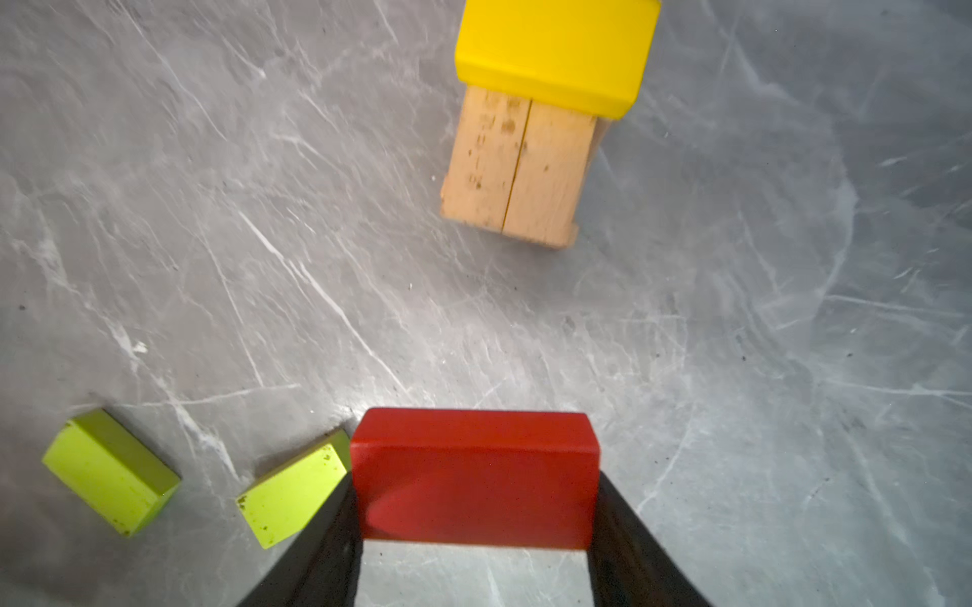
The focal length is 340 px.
The yellow block @ x=562, y=53 is at a depth of 10.7 centimetres.
The image puts the red block @ x=460, y=477 at a depth of 8.4 centimetres.
Physically, the red block @ x=460, y=477 is about 6.0 centimetres in length.
